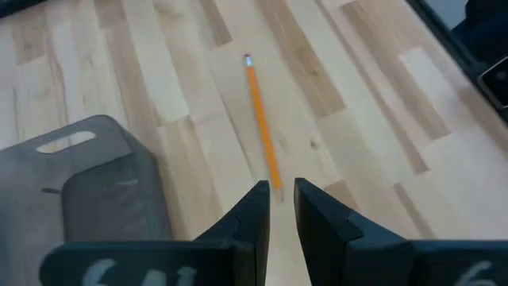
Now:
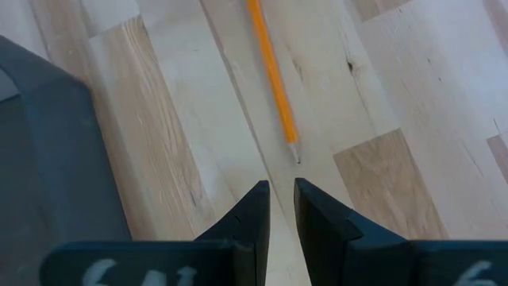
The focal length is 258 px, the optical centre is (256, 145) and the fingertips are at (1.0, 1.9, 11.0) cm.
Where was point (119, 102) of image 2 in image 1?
[174, 166]
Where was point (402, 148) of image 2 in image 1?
[346, 191]
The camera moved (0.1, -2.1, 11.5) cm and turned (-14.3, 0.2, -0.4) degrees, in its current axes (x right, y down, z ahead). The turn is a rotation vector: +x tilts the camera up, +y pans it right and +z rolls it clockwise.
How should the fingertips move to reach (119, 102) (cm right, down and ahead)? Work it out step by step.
In image 1: (174, 166)
Lens distortion: small
Corrected for the turn = (174, 166) rotated by (14.3, -0.2, 0.4) degrees = (172, 101)
Parallax in x = 172 - 119 = 53 px
Pixels from centre = 172 - 256 = -84 px
Depth = (focal length × move right - pixels from centre × move ahead) / parallax = (258 × 0.1 - (-84) × 11.5) / 53 = (25.8 - (-966)) / 53 = 991.8 / 53 = 18.7 cm
Right of the camera = (x - centre x) × depth / focal length = (119 - 256) × 18.7 / 258 = -9.9 cm
Down from the camera = (y - centre y) × depth / focal length = (102 - 145) × 18.7 / 258 = -3.1 cm
Offset = (right, down, depth) - fingertips = (-9.9, -3.1, 18.7) - (1.0, 1.9, 11.0) = (-10.9, -5.0, 7.7) cm
Between the fingers? no
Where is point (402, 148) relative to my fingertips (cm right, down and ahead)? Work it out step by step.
In image 1: (346, 191)
Lens distortion: small
Corrected for the turn = (346, 191) rotated by (14.3, -0.2, 0.4) degrees = (344, 127)
Parallax in x = 344 - 402 = -58 px
Pixels from centre = 344 - 256 = 88 px
Depth = (focal length × move right - pixels from centre × move ahead) / parallax = (258 × 0.1 - 88 × 11.5) / (-58) = (25.8 - 1012) / (-58) = -986.2 / (-58) = 17.0 cm
Right of the camera = (x - centre x) × depth / focal length = (402 - 256) × 17.0 / 258 = 9.6 cm
Down from the camera = (y - centre y) × depth / focal length = (148 - 145) × 17.0 / 258 = 0.2 cm
Offset = (right, down, depth) - fingertips = (9.6, 0.2, 17.0) - (1.0, 1.9, 11.0) = (8.6, -1.7, 6.0) cm
Between the fingers? no
